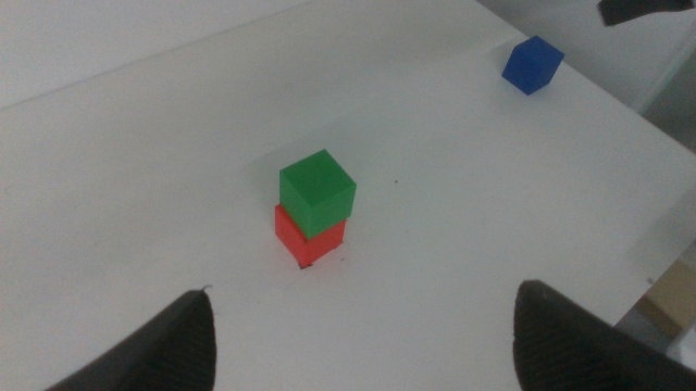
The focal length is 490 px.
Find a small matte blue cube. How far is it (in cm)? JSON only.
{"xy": [535, 60], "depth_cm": 65.8}
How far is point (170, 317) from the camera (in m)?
0.100
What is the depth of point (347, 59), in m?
0.703
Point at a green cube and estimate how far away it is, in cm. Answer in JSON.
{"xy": [318, 186], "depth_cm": 42.7}
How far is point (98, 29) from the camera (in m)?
0.596
